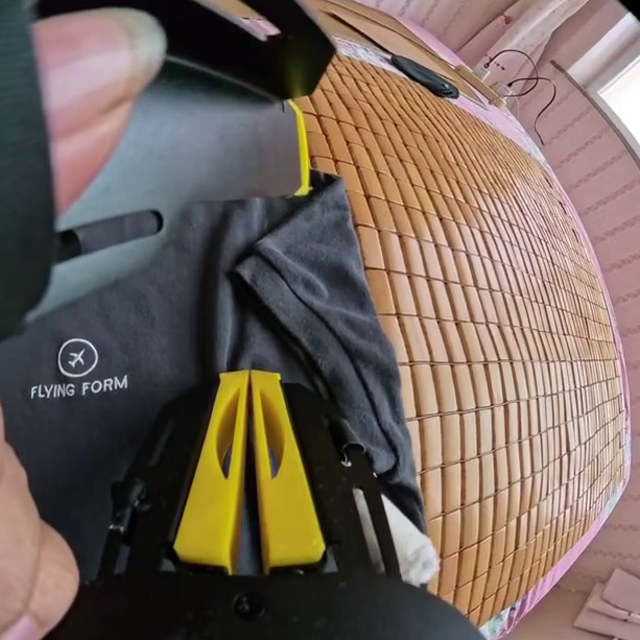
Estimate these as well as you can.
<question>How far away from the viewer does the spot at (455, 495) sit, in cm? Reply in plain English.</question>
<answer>The distance between the camera and the spot at (455, 495) comes out to 21.5 cm.</answer>
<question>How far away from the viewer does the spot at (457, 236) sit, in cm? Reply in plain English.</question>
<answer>The distance between the camera and the spot at (457, 236) comes out to 32.9 cm.</answer>
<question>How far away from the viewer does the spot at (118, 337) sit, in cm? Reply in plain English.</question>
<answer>The distance between the camera and the spot at (118, 337) comes out to 15.7 cm.</answer>
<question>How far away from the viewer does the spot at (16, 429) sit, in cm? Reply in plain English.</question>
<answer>The distance between the camera and the spot at (16, 429) comes out to 10.6 cm.</answer>
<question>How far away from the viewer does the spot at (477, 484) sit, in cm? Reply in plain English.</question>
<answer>The distance between the camera and the spot at (477, 484) comes out to 22.8 cm.</answer>
